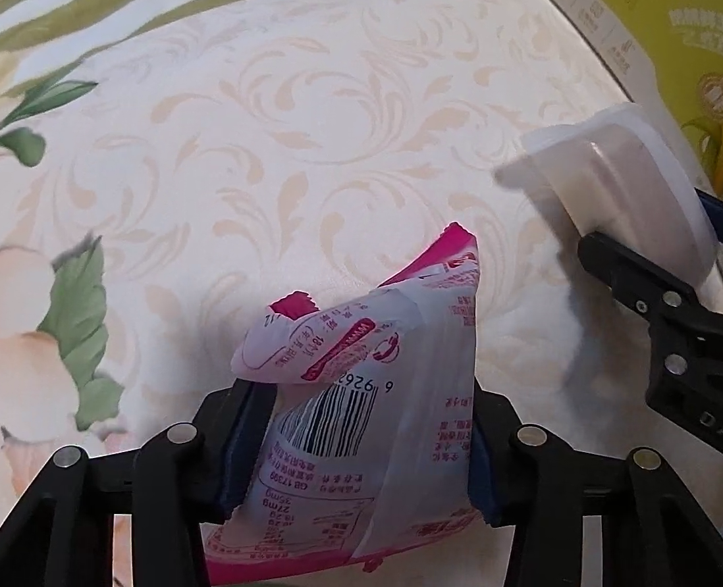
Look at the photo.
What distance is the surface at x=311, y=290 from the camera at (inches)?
It's roughly 5.5 in from the lens.
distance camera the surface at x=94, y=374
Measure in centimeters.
The camera is 11.9 cm from the surface at x=94, y=374.
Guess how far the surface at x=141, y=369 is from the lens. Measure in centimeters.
I'd say 12.4 cm.
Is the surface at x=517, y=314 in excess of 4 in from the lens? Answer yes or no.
yes
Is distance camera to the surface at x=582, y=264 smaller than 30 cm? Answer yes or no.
yes
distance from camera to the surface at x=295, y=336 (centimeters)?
Close to 8.2 cm.
